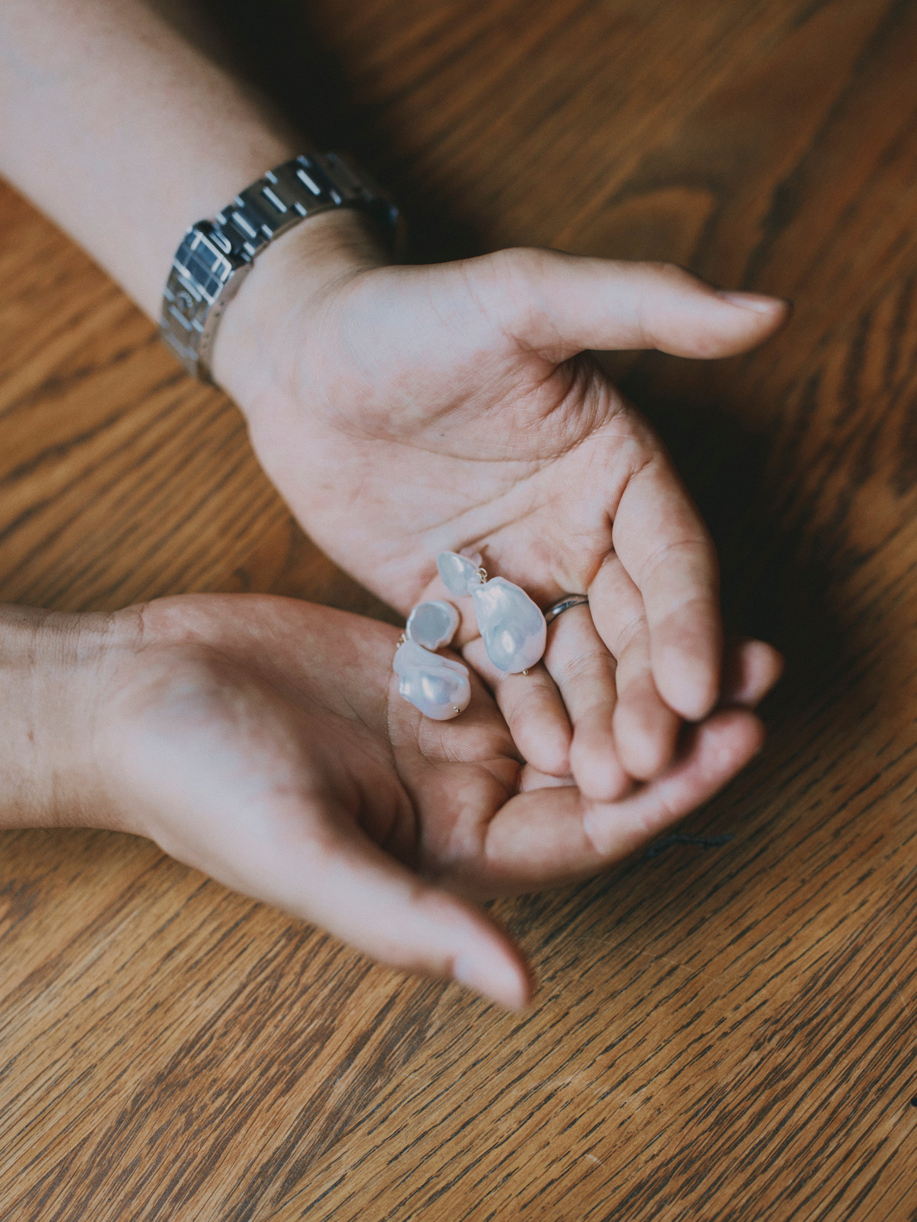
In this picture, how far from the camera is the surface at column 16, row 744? About 24.4 cm.
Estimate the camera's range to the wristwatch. About 29.9 cm.
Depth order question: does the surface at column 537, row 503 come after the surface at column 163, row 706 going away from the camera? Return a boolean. True
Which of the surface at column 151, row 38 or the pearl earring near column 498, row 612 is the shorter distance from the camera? The pearl earring near column 498, row 612.
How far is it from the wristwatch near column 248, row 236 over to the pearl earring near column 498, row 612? About 13.3 cm.
